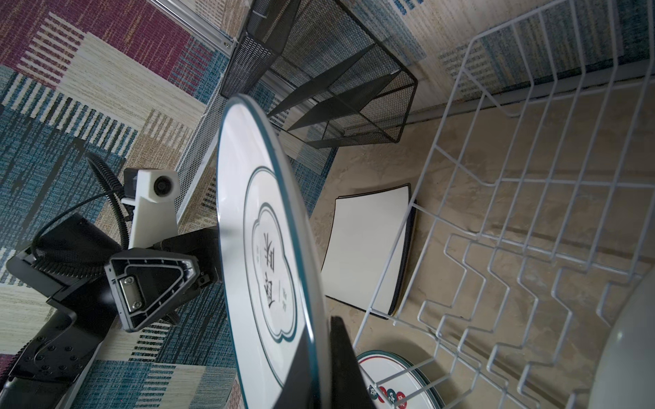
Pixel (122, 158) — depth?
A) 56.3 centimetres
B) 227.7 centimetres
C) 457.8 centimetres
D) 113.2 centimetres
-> A
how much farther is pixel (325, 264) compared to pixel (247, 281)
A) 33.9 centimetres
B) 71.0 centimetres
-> A
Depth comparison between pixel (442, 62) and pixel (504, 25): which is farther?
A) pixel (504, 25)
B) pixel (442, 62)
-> B
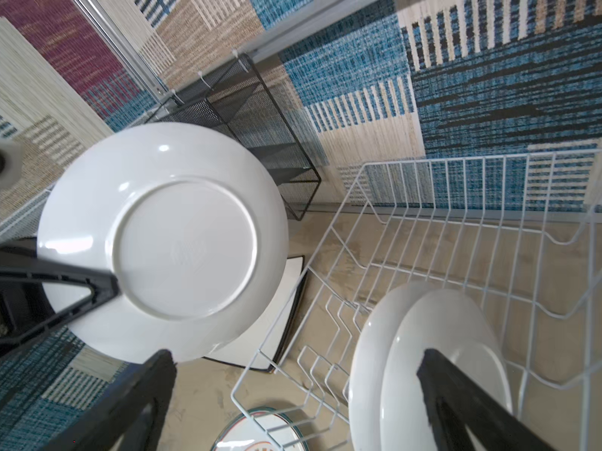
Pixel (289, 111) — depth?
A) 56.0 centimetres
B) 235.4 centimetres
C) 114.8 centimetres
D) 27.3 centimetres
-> A
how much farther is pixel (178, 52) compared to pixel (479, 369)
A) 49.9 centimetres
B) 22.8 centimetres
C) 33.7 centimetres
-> C
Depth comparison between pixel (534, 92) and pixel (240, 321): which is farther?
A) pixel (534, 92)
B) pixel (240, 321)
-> A
